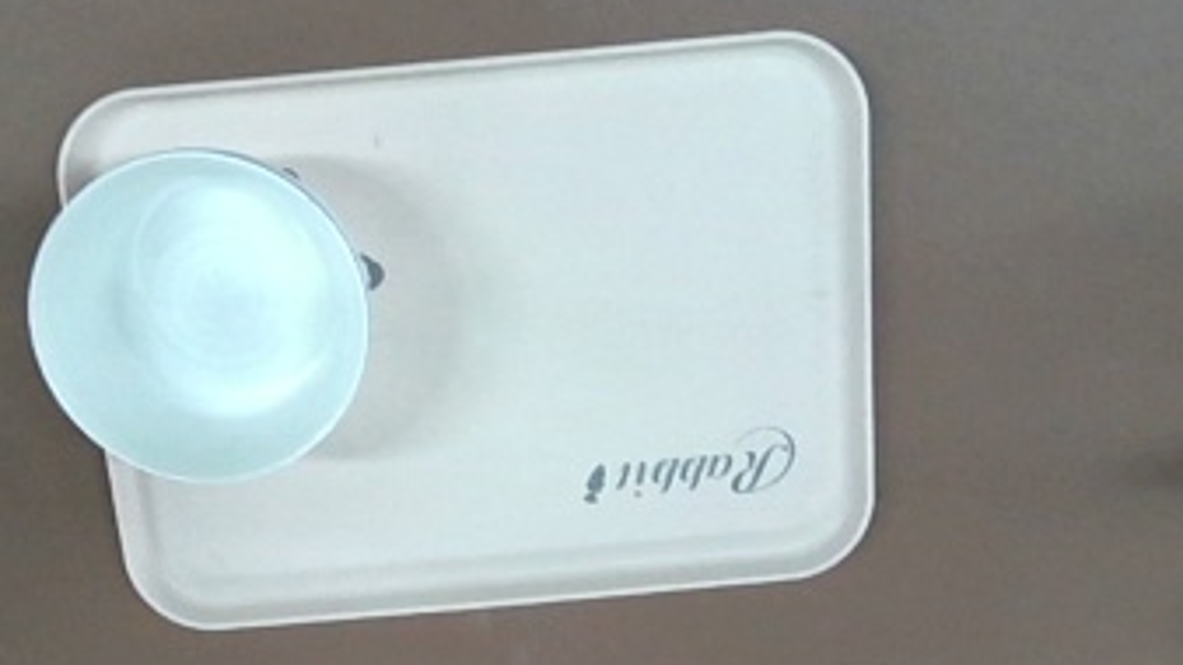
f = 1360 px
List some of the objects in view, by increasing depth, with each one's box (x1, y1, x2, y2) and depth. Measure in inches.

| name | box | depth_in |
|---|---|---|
| light blue bowl | [28, 150, 368, 483] | 20.4 |
| white plastic tray | [60, 32, 875, 630] | 21.2 |

